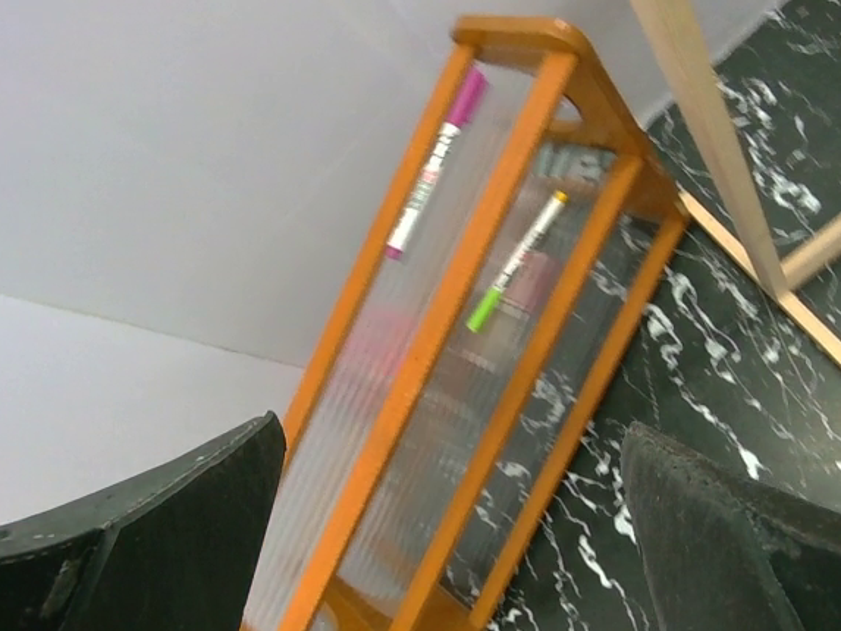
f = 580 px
(1) Facing the same way as the lens, would the orange bar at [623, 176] be off to your right or left?
Solution: Right.
(2) Excluding the object nearer the left edge of the view, which one remains, the purple marker at [473, 87] or the orange bar?
Solution: The orange bar.
